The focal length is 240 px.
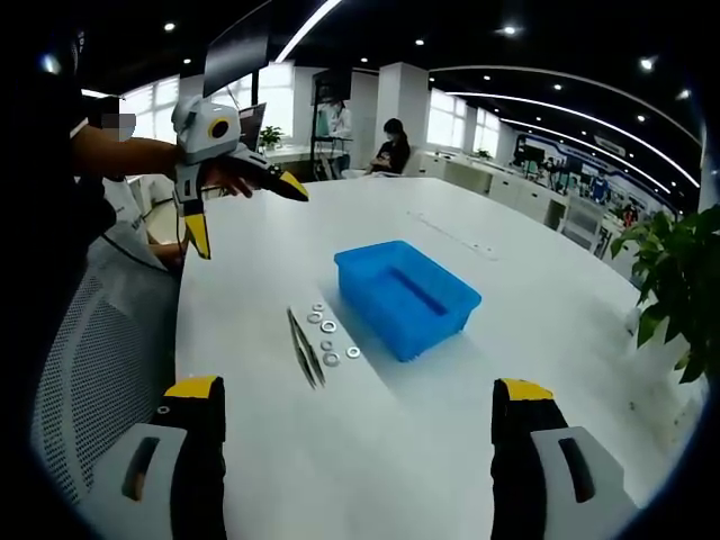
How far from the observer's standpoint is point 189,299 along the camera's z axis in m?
0.292

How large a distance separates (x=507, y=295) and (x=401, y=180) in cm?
87.2

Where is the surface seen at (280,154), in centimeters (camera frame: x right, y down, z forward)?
(-83.6, -123.1, 210.3)

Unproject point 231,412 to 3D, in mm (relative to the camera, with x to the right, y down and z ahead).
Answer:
(-123, 128, 172)

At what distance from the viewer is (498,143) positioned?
492.7 cm

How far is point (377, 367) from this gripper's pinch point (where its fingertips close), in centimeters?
11.8

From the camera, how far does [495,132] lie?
190.13 inches

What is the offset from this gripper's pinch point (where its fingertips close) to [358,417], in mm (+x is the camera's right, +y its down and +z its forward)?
(-8, 66, 62)

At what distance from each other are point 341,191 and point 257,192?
12.45 inches

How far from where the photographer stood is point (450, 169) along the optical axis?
286.3 centimetres

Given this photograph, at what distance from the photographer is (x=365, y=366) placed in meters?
0.237

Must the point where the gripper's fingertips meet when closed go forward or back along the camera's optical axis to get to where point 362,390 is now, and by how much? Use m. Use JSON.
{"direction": "forward", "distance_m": 0.087}

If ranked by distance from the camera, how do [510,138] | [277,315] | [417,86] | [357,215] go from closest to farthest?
[277,315] → [357,215] → [417,86] → [510,138]

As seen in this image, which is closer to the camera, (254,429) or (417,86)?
(254,429)

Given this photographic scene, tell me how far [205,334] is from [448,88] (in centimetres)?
616.9

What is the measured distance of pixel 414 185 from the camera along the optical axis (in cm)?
100.4

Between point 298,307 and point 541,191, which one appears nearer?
point 298,307

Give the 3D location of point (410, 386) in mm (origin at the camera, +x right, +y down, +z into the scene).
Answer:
(48, 112, 218)

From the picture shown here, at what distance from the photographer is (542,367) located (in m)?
0.228

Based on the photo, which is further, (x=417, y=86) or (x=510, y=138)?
(x=510, y=138)

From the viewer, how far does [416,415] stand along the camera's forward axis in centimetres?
19.0

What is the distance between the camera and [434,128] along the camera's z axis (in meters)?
4.412

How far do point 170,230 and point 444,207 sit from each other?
3140 millimetres

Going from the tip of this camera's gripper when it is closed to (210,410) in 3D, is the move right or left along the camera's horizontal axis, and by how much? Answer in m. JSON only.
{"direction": "left", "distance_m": 0.062}

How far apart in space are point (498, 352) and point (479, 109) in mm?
6644

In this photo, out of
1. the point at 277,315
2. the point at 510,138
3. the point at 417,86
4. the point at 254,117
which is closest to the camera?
the point at 277,315

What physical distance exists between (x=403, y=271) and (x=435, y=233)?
0.223 meters
